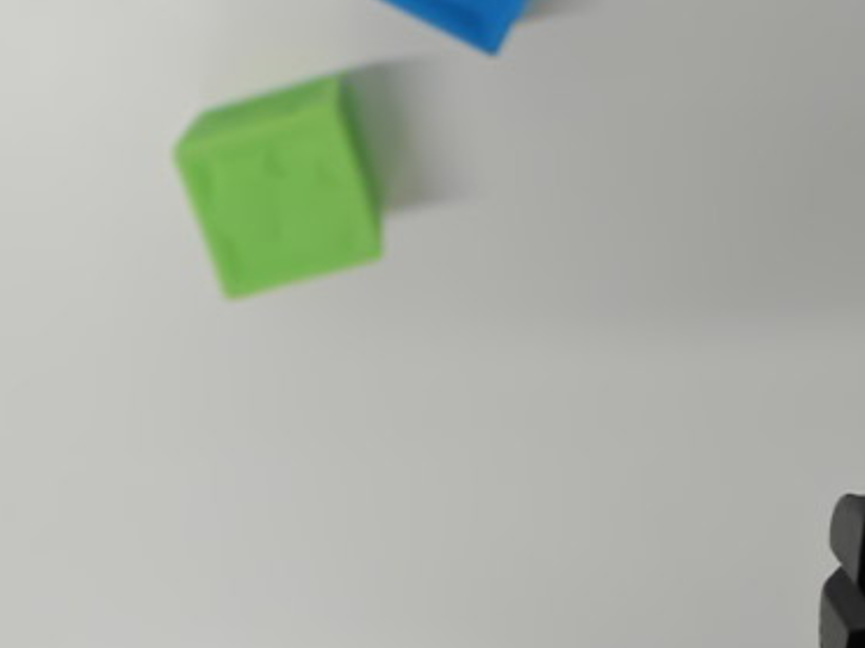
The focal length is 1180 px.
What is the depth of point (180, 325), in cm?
44.6
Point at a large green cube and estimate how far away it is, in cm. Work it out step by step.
Location: (276, 171)
Opposite edges: (254, 98), (304, 275)
Size in the image = √((304 - 254)² + (275 - 98)²) = 184 px
Actual size ≈ 6.4 cm
Distance from the camera = focal length × actual size / size in the image = 1180 × 6.4 / 184 = 41.0 cm
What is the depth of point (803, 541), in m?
0.47
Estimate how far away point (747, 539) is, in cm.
46.8
